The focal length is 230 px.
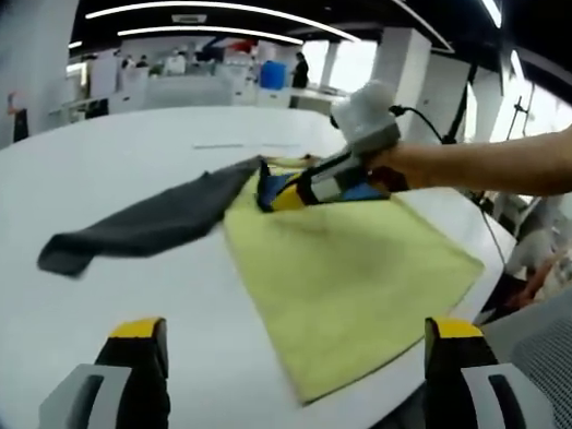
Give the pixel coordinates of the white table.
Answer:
(68, 175)

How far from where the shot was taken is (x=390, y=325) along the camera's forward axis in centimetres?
19.6

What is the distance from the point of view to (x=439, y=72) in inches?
126.37

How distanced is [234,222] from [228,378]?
0.196m

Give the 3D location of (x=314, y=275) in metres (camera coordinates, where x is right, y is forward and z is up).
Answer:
(0.031, 0.241, -0.065)

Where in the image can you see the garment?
(149, 223)

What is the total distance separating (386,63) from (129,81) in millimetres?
4134

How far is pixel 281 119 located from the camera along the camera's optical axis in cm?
88.1

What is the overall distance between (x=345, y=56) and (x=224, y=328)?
19.781 ft

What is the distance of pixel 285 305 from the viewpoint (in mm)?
206

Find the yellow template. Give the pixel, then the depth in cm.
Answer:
[356, 273], 25.3 cm

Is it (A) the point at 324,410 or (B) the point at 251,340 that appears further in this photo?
(B) the point at 251,340

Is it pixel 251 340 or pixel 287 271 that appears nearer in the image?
pixel 251 340

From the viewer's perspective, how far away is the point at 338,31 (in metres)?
4.107

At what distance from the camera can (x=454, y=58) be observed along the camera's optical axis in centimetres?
282.6

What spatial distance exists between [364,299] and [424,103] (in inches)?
198.08

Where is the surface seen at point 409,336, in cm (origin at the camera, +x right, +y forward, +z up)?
(12.4, 18.5, -12.2)

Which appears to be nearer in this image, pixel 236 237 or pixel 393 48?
pixel 236 237

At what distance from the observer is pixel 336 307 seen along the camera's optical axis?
210 millimetres

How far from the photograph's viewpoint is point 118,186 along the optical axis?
1.144 ft
